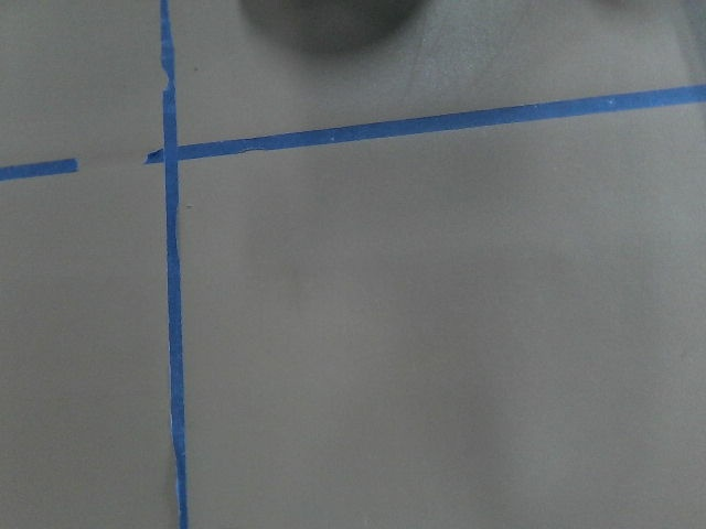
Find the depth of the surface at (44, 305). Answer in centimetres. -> 36.1 centimetres.
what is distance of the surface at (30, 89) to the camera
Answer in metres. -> Roughly 0.372 metres from the viewpoint.
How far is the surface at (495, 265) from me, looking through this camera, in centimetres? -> About 31.1 centimetres from the camera.
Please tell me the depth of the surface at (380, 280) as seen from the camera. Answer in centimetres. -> It's 32.3 centimetres away.
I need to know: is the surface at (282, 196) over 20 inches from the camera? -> Nope.
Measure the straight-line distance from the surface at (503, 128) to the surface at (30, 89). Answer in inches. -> That's roughly 13.3 inches.
